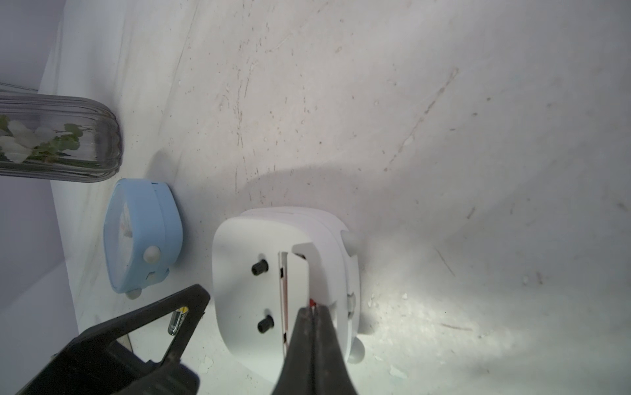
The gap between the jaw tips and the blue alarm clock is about 18 cm.
